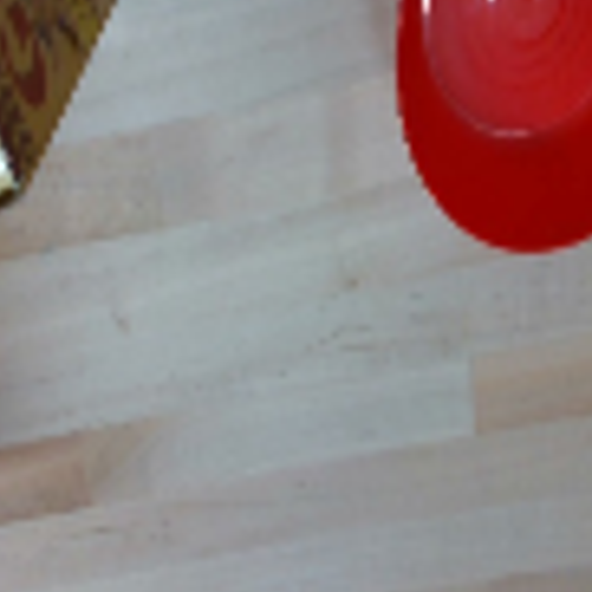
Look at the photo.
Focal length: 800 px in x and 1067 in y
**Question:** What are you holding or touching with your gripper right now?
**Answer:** Your question can't be settled from this photo, as no gripper fingers are clearly in view and nothing is plainly being held.

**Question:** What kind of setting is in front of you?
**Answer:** It's a tabletop with a pale, striped plank pattern.

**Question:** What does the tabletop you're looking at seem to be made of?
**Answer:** Light-coloured wood

**Question:** Tell me if the bowl at (556,42) is nearer to the camera than 17 cm. (Y/N)
**Answer:** N

**Question:** Could you estimate how far the spot at pixel (374,126) is from the camera? A rough figure will do.
**Answer:** 35 cm

**Question:** Could you estimate how far the spot at pixel (413,484) is from the camera? A rough figure will do.
**Answer:** 41 cm

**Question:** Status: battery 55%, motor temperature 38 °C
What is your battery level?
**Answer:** 55%

